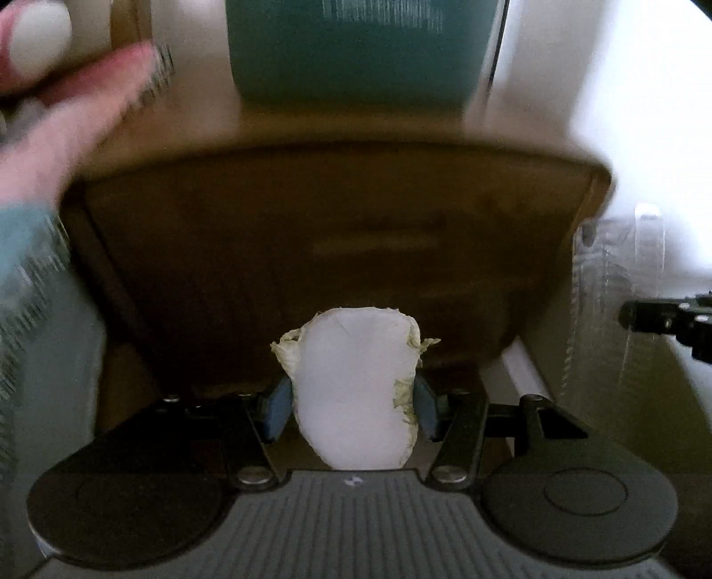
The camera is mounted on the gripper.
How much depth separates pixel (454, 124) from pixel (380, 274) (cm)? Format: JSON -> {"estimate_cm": 7}
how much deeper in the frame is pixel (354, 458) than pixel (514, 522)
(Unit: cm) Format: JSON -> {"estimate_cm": 7}
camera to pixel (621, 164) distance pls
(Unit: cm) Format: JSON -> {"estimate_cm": 30}
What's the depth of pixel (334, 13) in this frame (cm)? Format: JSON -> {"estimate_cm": 15}
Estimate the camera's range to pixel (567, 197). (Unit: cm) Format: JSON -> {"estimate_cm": 26}
